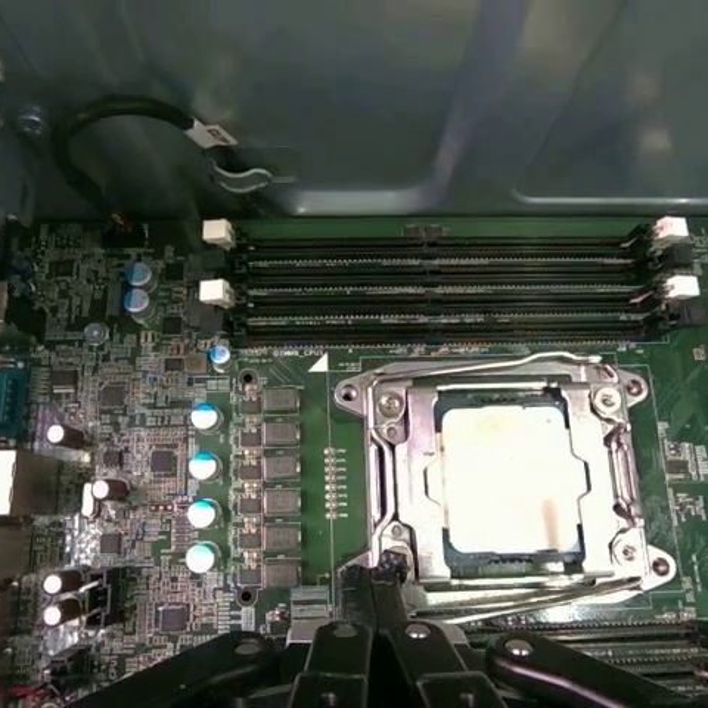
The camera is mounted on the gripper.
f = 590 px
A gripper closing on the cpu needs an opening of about five centimetres.
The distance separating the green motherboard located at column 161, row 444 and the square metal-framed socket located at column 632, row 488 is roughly fifteen centimetres.
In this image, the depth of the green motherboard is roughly eighteen centimetres.
